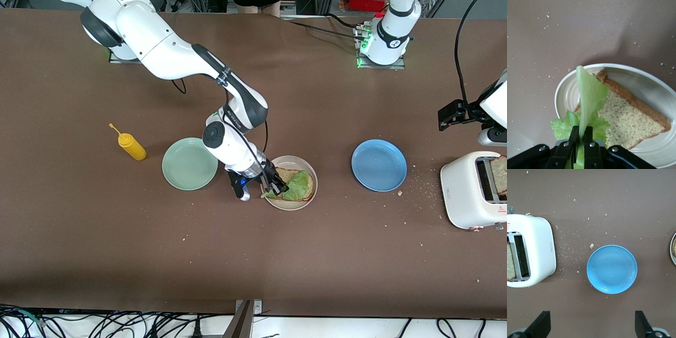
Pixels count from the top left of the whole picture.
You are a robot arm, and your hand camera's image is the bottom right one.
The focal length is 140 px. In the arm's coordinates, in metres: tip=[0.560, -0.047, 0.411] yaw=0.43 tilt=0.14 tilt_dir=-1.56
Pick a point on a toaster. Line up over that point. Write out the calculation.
Toaster: at (531, 248)
Spot straight below the gripper: (605, 253)
Gap right in the picture ≈ -0.213 m
Gap up in the picture ≈ 0.042 m
Picture right, in the arm's axes = (cos(yaw), sin(yaw)) = (cos(0.43), sin(0.43)) = (0.909, 0.417)
Picture up, in the arm's axes = (-sin(yaw), cos(yaw)) = (-0.417, 0.909)
Move = gap right × picture right + gap up × picture up = -0.213 × (0.909, 0.417) + 0.042 × (-0.417, 0.909) = (-0.211, -0.051) m
Target = tip + move = (0.560, -0.047) + (-0.211, -0.051) = (0.349, -0.098) m
Length of the move = √((-0.211)² + (-0.051)²) = 0.217 m
Lined up already (within 0.02 m)? 0.217 ≥ 0.02, so no
